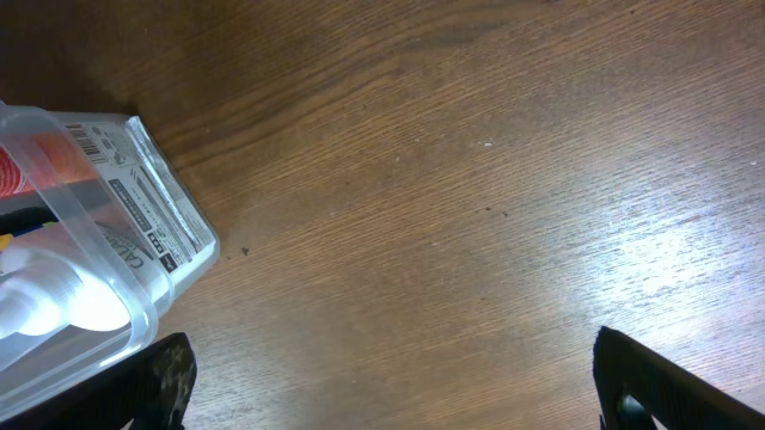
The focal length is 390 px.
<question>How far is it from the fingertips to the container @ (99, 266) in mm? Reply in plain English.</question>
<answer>roughly 143 millimetres</answer>
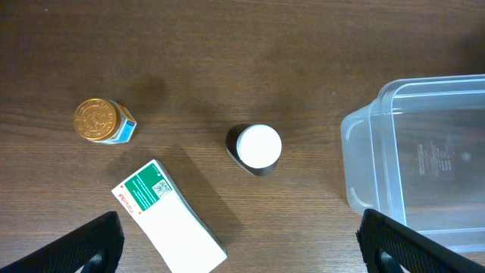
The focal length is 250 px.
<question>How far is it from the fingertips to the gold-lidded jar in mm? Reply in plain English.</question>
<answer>roughly 189 millimetres</answer>
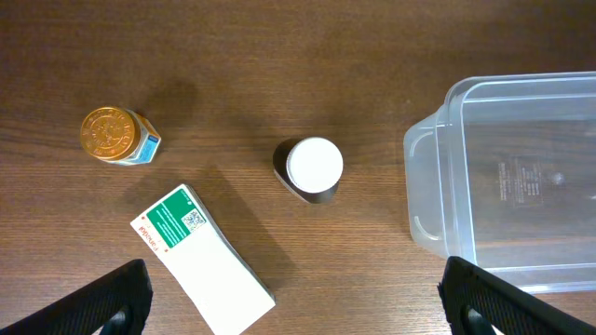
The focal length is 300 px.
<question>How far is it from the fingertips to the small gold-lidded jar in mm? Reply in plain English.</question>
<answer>roughly 181 millimetres</answer>
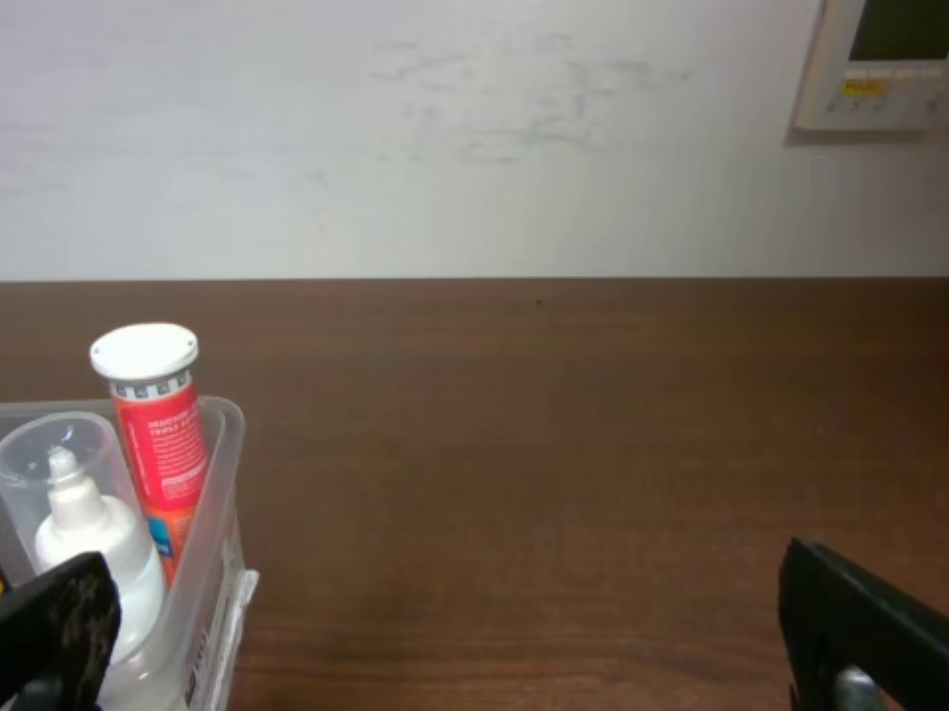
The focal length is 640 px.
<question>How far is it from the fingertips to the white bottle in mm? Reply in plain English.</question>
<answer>roughly 119 millimetres</answer>
